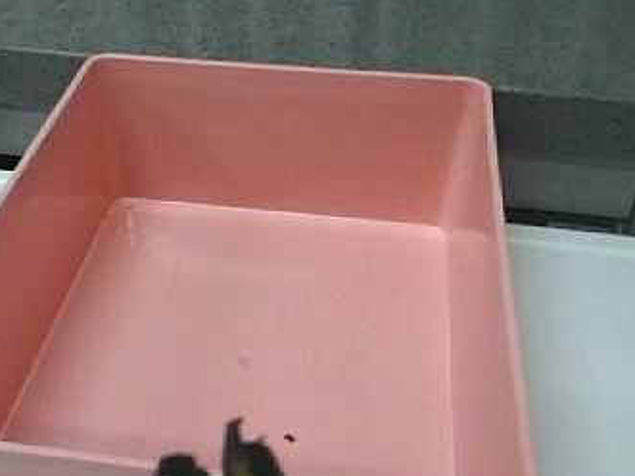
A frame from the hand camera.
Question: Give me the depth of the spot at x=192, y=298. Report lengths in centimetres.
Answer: 53.7 centimeters.

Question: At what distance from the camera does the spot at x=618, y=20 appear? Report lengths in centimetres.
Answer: 66.2 centimeters.

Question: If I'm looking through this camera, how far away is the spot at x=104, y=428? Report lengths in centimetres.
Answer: 45.2 centimeters.

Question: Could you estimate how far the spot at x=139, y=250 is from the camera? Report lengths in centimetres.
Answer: 57.0 centimeters.

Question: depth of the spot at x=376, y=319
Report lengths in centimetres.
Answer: 53.2 centimeters.

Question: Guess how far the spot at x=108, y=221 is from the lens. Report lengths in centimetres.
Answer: 59.2 centimeters.

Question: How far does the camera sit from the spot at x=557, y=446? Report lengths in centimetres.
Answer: 47.4 centimeters.

